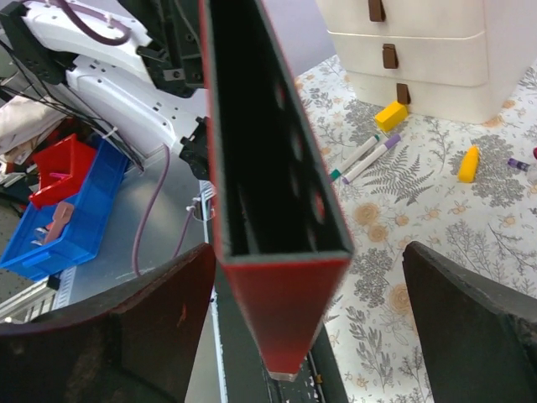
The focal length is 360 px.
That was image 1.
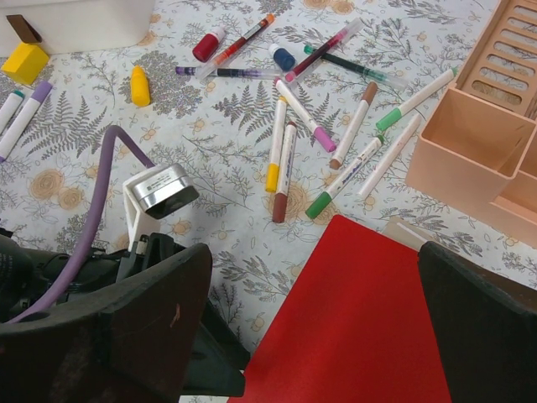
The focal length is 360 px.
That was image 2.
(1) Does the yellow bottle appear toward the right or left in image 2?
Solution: left
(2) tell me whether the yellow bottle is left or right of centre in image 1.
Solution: right
